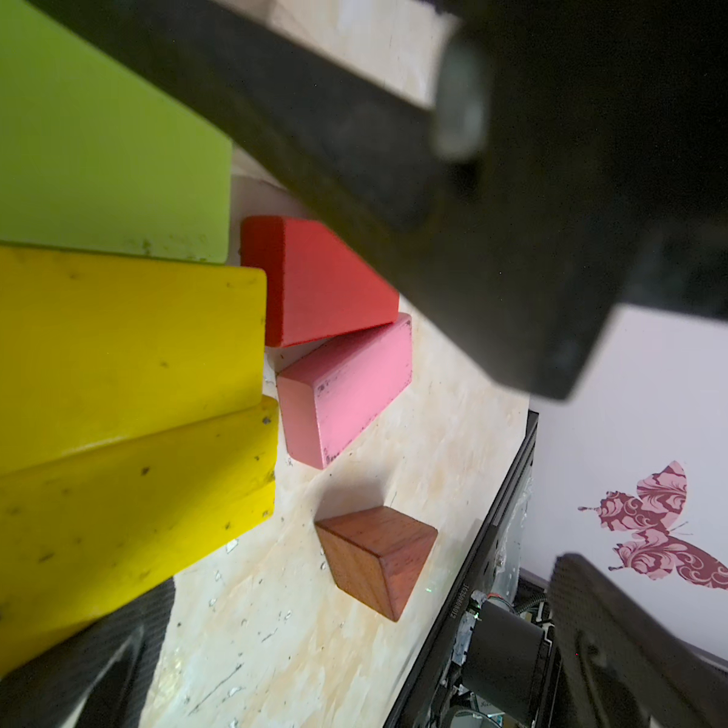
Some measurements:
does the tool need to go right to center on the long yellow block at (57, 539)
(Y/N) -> N
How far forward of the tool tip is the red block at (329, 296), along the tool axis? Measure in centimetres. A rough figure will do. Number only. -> 5
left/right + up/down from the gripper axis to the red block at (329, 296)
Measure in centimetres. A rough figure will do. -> left 1 / up 5
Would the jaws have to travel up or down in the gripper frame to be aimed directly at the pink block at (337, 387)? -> up
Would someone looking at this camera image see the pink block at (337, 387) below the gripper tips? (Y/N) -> N
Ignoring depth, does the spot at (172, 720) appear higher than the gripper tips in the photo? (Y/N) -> N
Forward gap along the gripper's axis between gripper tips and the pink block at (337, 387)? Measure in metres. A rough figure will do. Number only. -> 0.04
